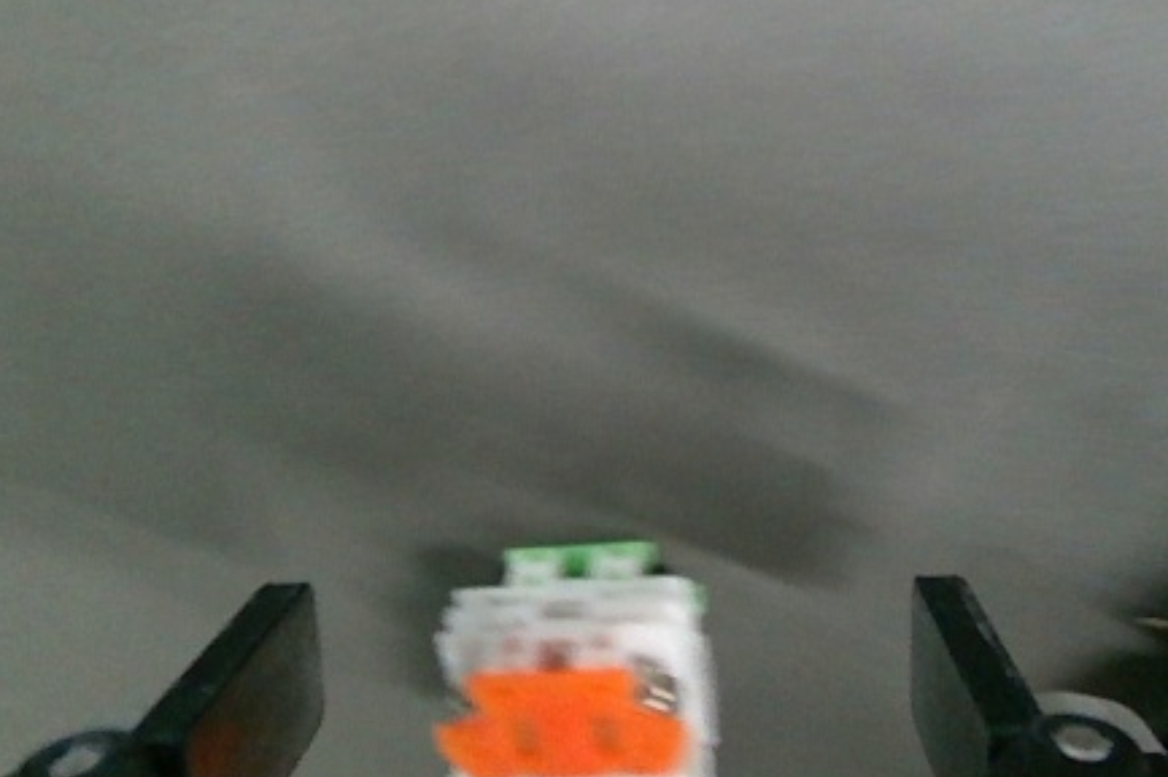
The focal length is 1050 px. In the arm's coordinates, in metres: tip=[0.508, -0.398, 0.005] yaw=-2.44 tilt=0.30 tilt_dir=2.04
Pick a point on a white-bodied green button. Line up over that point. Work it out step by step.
White-bodied green button: pixel (575, 735)
Spot straight below the gripper: (619, 652)
Gap right in the image ~ -0.004 m
Gap up in the image ~ 0.002 m
Image right, in the arm's axes = (cos(yaw), sin(yaw)) = (cos(-2.44), sin(-2.44)) = (-0.764, -0.645)
Image up, in the arm's axes = (-sin(yaw), cos(yaw)) = (0.645, -0.764)
Move = gap right * image right + gap up * image up = -0.004 * (-0.764, -0.645) + 0.002 * (0.645, -0.764) = (0.004, 0.001) m
Target = tip + move = (0.508, -0.398) + (0.004, 0.001) = (0.512, -0.397) m
Distance to move = sqrt(0.004**2 + 0.001**2) = 0.004 m
Lined up before the move (within 0.02 m)? 0.004 < 0.02, so yes
